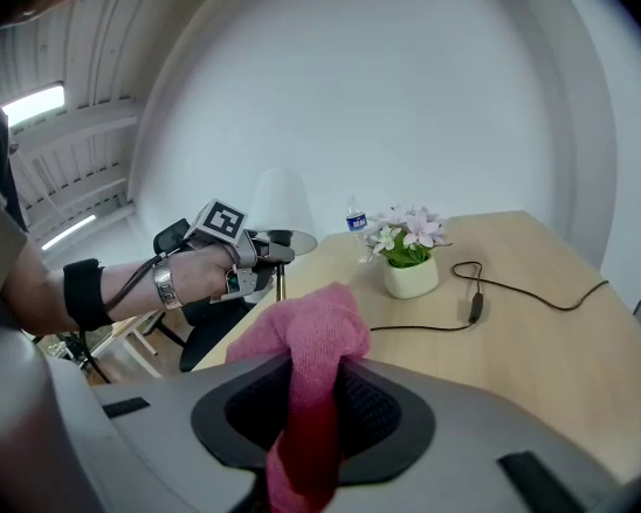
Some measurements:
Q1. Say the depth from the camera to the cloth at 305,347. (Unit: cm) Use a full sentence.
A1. Measured from the camera, the cloth at 305,347 is 8.9 centimetres away.

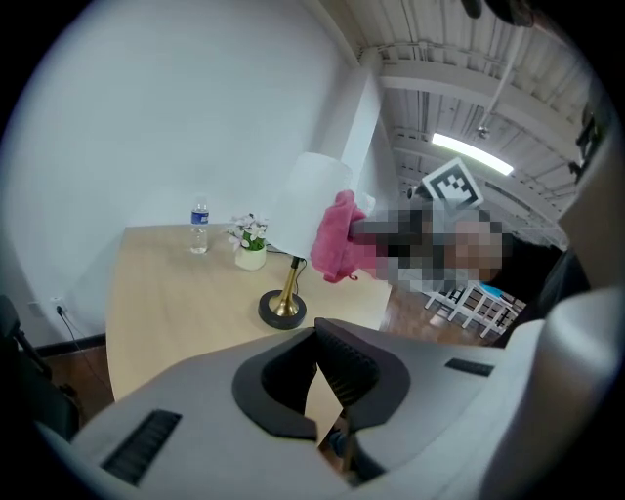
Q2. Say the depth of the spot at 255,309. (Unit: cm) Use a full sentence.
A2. Measured from the camera, the spot at 255,309 is 35.9 centimetres away.

